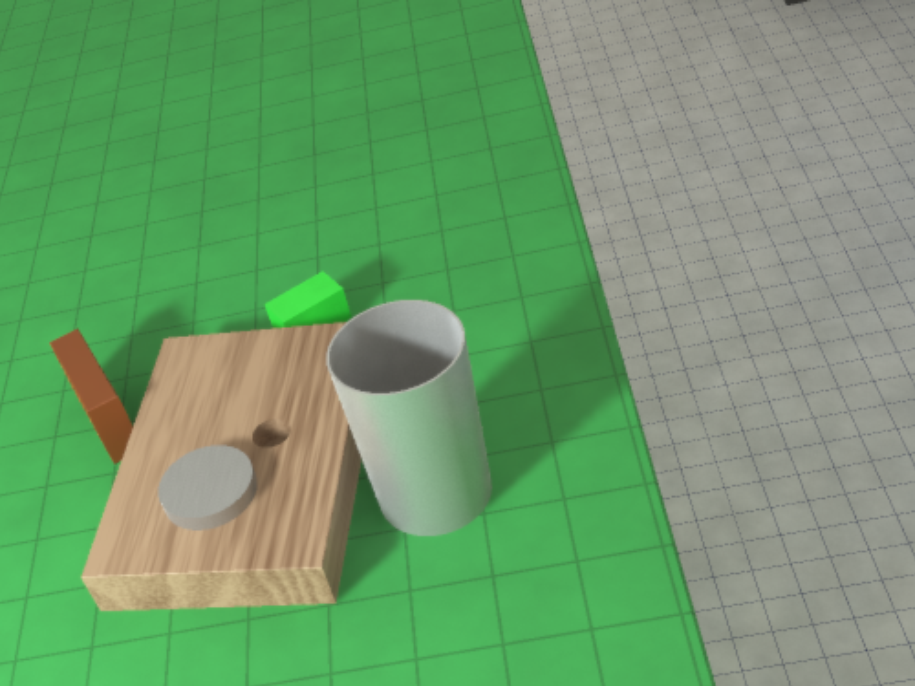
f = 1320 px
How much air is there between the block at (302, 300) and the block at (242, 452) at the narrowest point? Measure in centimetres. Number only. 0.6
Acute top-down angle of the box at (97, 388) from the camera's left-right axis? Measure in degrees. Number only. 60
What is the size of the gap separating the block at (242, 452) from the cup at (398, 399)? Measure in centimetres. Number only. 1.3
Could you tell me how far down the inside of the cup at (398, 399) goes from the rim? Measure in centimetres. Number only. 10.6
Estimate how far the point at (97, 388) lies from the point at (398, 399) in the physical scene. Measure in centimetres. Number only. 23.0
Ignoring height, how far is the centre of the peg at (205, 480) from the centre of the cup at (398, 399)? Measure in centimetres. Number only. 11.9
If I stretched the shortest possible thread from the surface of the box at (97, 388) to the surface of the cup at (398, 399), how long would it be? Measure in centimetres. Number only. 15.8
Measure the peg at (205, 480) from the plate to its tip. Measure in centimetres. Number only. 1.0
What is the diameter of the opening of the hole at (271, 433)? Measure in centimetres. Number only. 2.3
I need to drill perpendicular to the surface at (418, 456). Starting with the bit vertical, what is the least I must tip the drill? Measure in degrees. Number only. 88
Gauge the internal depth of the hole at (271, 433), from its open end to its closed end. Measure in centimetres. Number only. 1.5
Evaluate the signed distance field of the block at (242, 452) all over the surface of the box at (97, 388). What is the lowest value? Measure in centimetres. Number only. 0.6
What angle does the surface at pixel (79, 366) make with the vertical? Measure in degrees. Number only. 90
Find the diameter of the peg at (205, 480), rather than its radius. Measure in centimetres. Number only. 5.3
